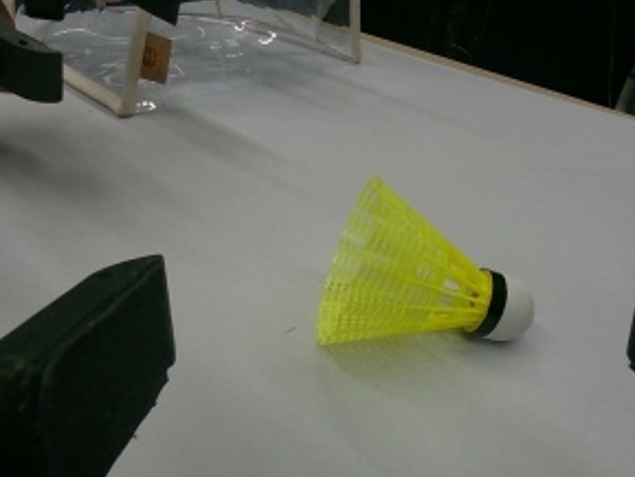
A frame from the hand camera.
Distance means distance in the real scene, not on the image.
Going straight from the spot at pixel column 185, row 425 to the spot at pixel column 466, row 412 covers 9cm.
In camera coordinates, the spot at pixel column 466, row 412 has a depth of 16cm.
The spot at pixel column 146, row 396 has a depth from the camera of 8cm.
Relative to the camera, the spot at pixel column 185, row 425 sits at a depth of 16cm.
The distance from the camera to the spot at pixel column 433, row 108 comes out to 40cm.
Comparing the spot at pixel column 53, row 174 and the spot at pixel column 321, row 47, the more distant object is the spot at pixel column 321, row 47.
